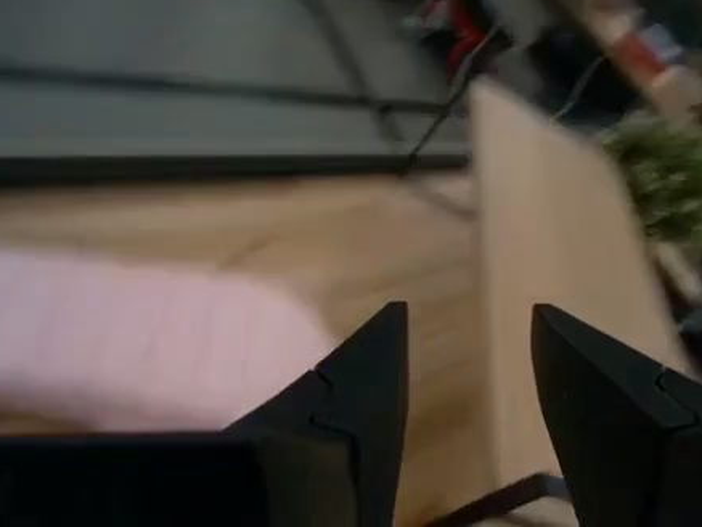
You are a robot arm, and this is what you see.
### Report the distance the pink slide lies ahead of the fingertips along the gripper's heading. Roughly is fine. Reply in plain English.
14 cm along the approach axis.

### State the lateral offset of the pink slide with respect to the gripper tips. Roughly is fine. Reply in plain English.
Roughly 18 cm left.

